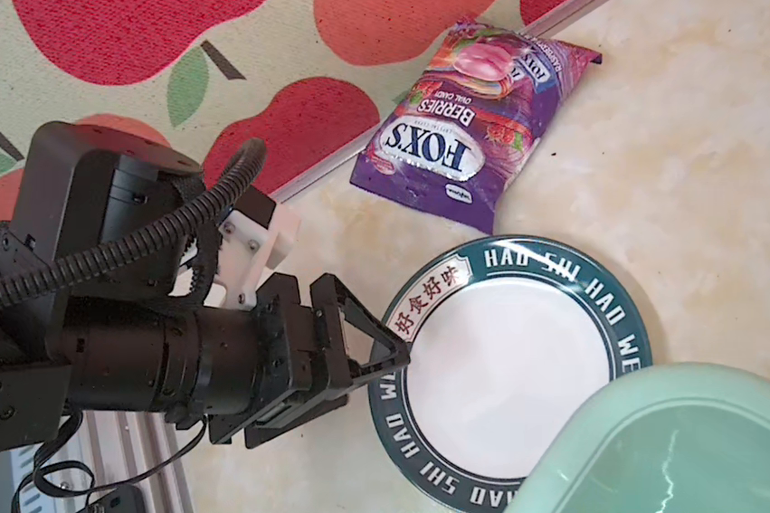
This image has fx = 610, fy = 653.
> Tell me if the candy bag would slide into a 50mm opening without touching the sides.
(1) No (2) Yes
1
